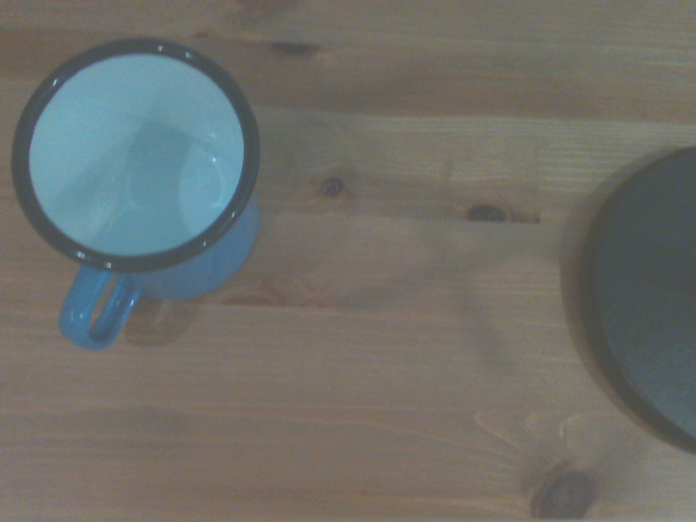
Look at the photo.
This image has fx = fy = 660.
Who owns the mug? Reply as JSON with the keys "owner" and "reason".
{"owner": null, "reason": "I can't tell who owns the mug from a photo."}
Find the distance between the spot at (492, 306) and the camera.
32.3 cm
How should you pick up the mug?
Grip it by the handle, keeping it upright.
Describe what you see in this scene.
A blue mug with a dark rim and a pale blue inside stands at the upper left of a wooden surface with visible grain and knots. At the right edge, a dark grey object with a rounded outline is only partly in view.
